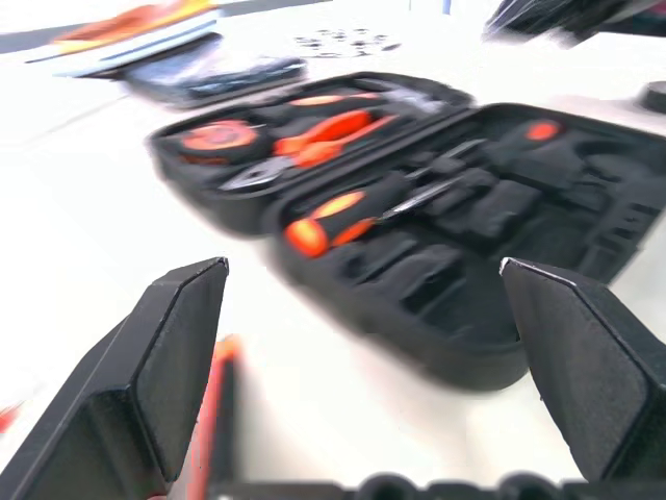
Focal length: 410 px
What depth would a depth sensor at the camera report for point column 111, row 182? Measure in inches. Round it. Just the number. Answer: 12
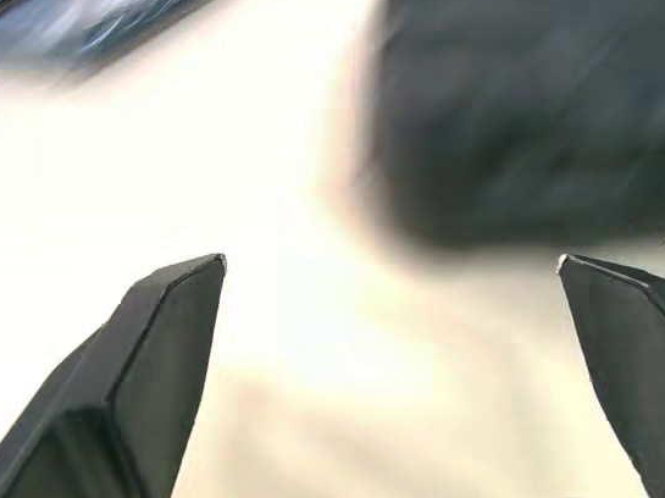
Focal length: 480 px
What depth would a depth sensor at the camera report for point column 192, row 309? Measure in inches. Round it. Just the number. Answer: 3
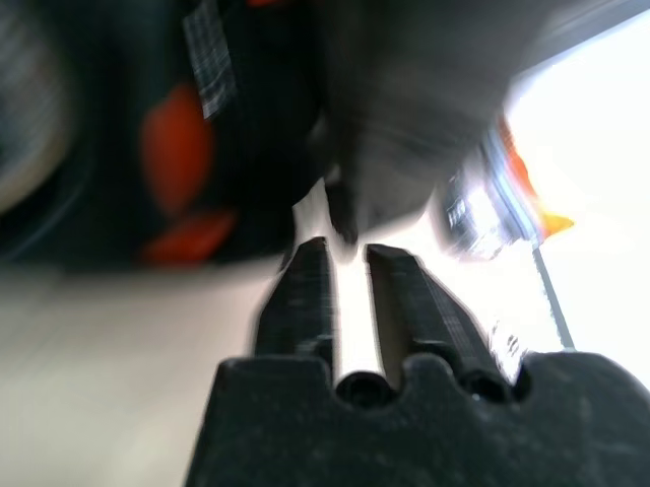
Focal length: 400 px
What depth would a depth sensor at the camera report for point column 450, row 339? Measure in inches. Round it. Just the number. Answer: 3
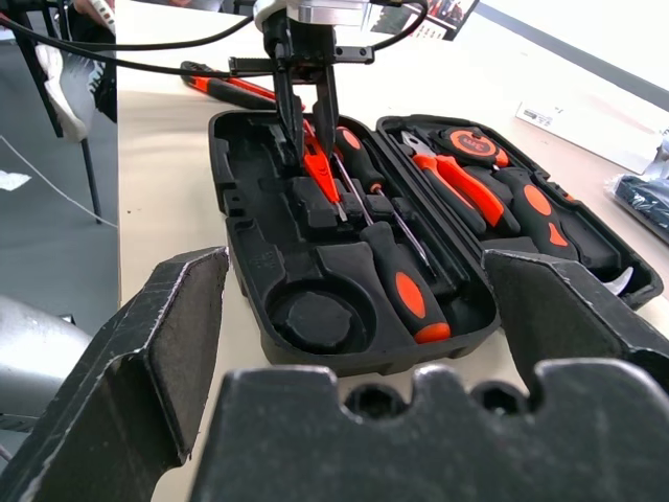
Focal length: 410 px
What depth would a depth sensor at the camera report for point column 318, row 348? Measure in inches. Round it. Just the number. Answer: 8
